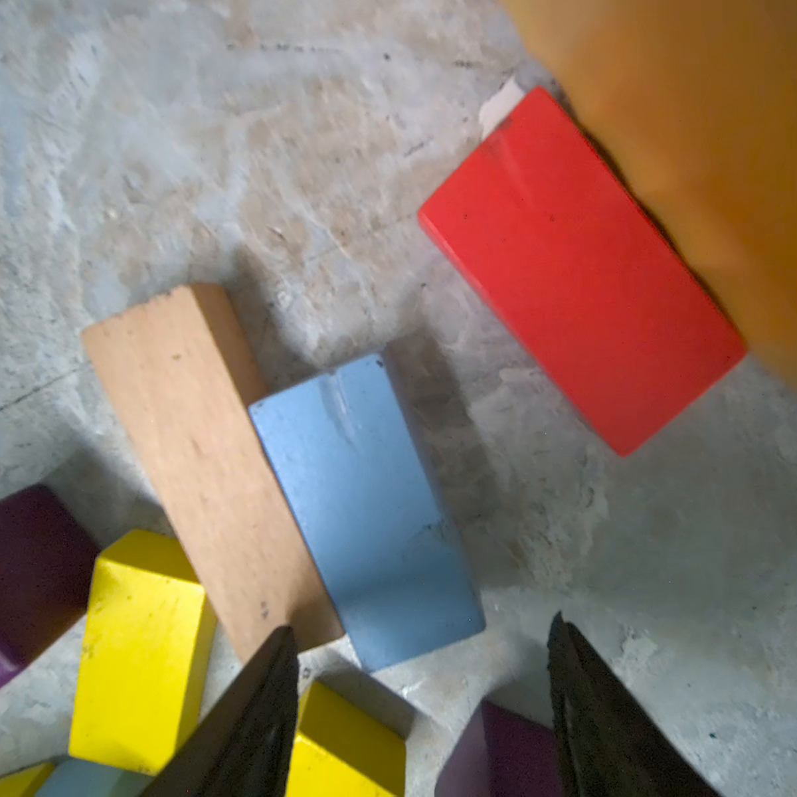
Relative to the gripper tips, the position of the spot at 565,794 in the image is lower.
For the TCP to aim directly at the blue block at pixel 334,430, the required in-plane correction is 0.6 inches left and 1.7 inches up.
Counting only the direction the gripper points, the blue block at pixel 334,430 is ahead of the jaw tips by 0.5 inches.
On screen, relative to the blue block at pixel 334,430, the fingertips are lower.
